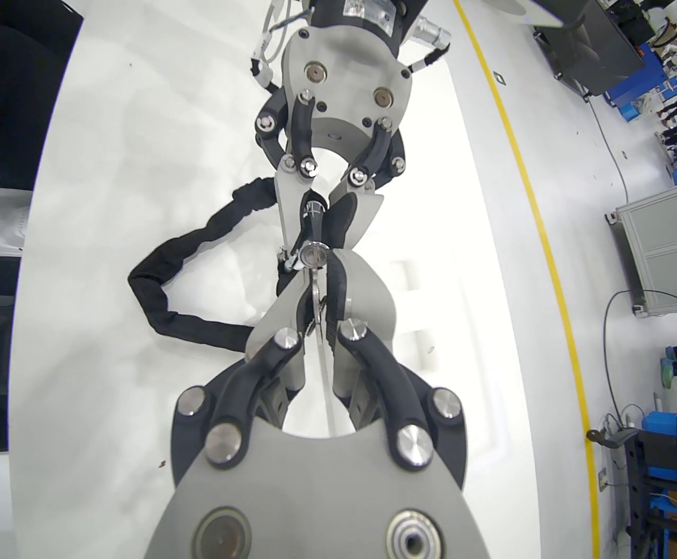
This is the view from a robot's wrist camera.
the keyhole seen at (313, 256) distance to camera = 13.6 centimeters
pixel (566, 181) depth from viewpoint = 190.3 centimeters
deeper object, pixel (342, 239) vs pixel (520, 165) = pixel (520, 165)
range to pixel (350, 290) = 10.1 centimeters
pixel (518, 532) depth value = 31.5 centimeters
pixel (439, 451) distance from lens = 6.1 centimeters
camera-to-pixel (396, 50) distance = 14.3 centimeters
